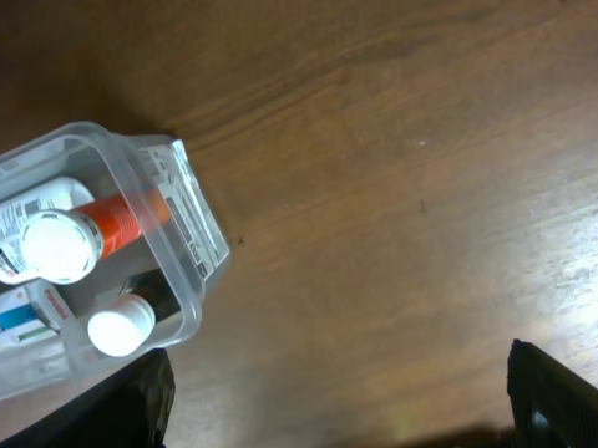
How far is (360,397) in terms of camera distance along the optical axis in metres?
0.34

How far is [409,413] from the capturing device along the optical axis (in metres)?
0.34

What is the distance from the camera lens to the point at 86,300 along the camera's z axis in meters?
0.37

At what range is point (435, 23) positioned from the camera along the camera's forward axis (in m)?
0.25

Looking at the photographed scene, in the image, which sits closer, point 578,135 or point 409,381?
point 578,135

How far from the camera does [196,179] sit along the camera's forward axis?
0.31 m

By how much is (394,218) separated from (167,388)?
0.777 ft

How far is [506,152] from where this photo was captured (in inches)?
10.54

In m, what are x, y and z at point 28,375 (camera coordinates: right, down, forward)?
(-0.250, 0.140, 0.387)

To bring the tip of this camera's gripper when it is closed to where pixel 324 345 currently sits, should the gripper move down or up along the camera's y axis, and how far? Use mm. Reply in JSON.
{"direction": "down", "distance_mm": 67}

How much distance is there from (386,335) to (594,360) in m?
0.16

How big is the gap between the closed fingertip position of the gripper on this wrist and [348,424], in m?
0.30

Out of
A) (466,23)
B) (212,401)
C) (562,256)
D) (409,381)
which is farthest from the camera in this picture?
(212,401)

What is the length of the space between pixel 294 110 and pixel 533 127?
16.3 cm

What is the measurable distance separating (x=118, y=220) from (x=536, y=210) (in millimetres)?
270

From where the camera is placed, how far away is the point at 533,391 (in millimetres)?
71

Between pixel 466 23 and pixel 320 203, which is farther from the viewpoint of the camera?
pixel 320 203

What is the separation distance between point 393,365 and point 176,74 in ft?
0.92

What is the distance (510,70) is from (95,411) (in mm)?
284

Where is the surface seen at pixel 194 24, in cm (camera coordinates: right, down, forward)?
(-7.1, -13.8, 28.2)

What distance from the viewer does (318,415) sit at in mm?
358

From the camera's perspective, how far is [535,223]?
0.910ft

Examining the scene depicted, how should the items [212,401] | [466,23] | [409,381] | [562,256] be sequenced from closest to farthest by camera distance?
[466,23], [562,256], [409,381], [212,401]

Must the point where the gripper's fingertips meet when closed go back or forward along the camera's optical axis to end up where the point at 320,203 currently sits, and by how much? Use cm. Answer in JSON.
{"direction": "forward", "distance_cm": 20.7}

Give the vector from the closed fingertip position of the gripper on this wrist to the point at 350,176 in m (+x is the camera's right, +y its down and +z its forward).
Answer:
(0.032, -0.069, 0.197)

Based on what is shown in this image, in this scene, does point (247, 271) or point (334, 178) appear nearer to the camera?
point (334, 178)

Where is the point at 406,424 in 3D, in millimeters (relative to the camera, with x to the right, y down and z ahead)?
(94, 174, 344)
